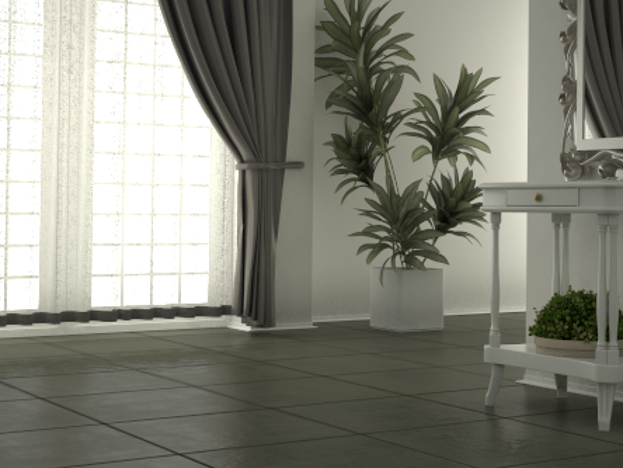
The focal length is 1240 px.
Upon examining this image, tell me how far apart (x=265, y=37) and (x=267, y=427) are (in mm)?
3319

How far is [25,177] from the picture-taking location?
6.38 metres

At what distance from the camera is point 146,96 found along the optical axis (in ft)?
22.1

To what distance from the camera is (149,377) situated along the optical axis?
5195 millimetres

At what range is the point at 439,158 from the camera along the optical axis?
742 cm

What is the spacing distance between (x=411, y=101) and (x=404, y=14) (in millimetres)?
567

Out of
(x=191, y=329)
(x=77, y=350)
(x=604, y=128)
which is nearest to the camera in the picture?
(x=604, y=128)

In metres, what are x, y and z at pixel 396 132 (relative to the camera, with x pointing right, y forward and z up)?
(0.55, 7.98, 0.65)

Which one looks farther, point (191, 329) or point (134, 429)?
point (191, 329)

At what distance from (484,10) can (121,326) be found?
3298 millimetres

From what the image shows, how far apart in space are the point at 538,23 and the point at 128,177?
2.62m

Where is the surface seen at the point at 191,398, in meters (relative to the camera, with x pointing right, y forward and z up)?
(-0.44, 4.63, -0.60)

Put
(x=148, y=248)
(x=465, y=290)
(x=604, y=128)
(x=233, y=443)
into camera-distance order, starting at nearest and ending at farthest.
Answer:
1. (x=233, y=443)
2. (x=604, y=128)
3. (x=148, y=248)
4. (x=465, y=290)

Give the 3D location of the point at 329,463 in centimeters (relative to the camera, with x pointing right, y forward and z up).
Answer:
(5, 347, -63)

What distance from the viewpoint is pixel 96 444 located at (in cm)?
374

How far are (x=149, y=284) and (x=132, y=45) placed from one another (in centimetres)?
128

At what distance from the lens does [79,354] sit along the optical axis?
5.96 metres

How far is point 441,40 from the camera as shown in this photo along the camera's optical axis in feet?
26.7

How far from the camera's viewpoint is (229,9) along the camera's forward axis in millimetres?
6847

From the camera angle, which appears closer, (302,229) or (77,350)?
(77,350)

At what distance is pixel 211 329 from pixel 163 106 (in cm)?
132

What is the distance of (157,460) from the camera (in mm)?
3515

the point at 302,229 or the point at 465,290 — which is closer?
the point at 302,229
